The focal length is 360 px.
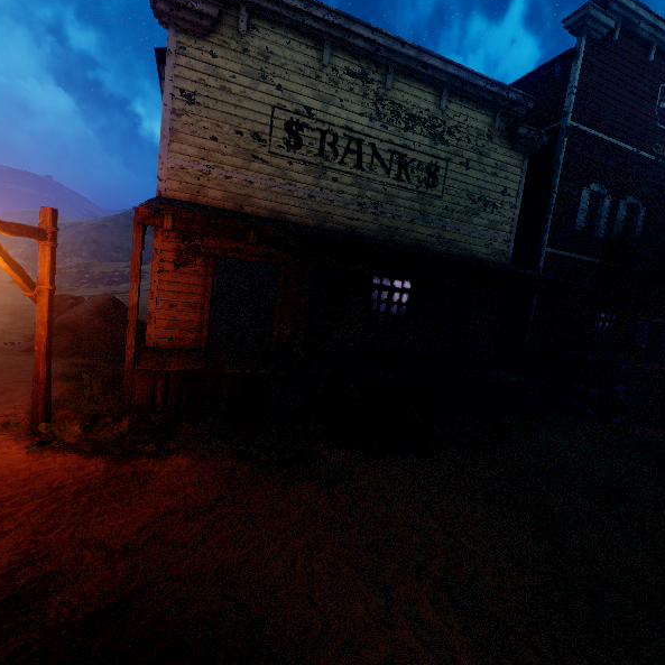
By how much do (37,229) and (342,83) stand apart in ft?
24.1

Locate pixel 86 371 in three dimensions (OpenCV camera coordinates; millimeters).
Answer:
(-6111, 970, 8813)

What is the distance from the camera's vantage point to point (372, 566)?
12.0ft

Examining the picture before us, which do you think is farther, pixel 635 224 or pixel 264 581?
pixel 635 224

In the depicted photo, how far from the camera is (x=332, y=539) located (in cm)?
398

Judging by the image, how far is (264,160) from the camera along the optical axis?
8.25 meters

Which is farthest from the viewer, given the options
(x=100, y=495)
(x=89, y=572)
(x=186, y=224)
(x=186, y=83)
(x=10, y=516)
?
(x=186, y=83)

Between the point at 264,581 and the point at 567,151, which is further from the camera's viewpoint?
the point at 567,151

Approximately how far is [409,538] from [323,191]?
7.62m

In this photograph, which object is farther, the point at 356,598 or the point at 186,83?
the point at 186,83

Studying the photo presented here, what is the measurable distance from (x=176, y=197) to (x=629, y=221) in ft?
56.9

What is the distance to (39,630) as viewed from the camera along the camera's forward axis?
2.59 meters

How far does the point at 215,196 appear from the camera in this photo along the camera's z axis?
26.2ft

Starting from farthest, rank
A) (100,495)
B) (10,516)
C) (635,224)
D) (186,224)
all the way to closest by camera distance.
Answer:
1. (635,224)
2. (186,224)
3. (100,495)
4. (10,516)

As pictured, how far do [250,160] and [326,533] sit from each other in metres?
7.63

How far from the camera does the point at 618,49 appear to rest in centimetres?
1193

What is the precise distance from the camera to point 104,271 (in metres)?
32.0

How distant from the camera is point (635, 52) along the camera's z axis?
1221cm

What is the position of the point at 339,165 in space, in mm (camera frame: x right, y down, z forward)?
(161, -4164, 8938)

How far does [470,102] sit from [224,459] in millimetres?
10970

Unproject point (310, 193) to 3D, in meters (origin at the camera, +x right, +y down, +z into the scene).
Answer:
(-0.55, -3.40, 8.74)

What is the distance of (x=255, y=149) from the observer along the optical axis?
8145 mm

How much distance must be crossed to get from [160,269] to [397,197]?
6223mm
